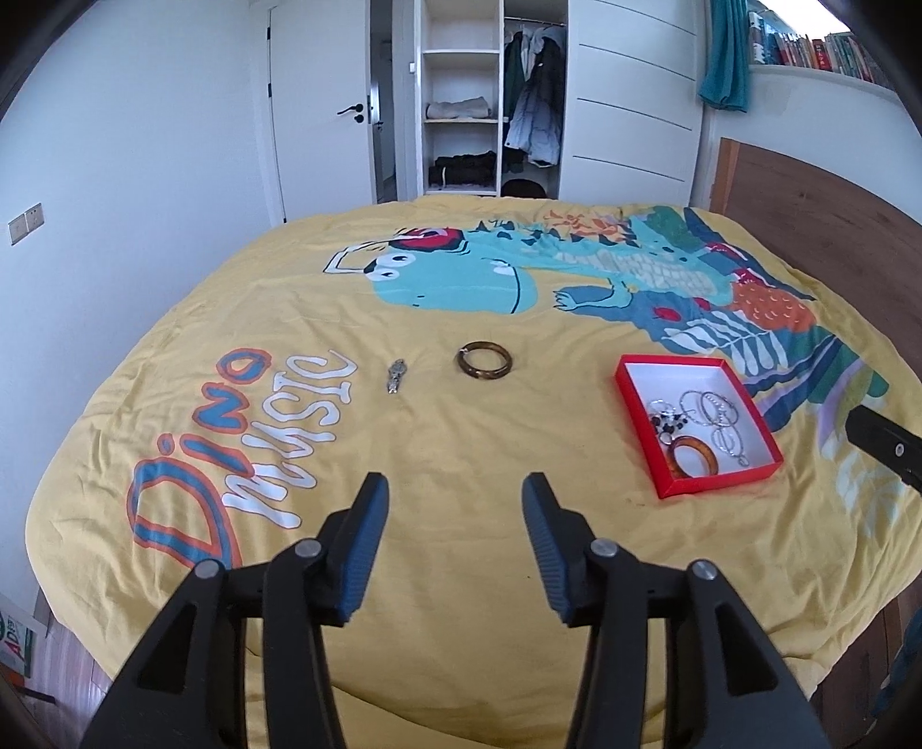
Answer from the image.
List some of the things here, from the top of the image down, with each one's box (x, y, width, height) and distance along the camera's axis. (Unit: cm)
- hanging jacket: [504, 36, 61, 131], 126.5 cm
- folded gray cloth: [426, 97, 64, 22], 131.6 cm
- red box: [614, 354, 170, 144], 46.6 cm
- silver bracelet: [712, 425, 38, 42], 37.9 cm
- brown bangle: [665, 435, 54, 43], 37.1 cm

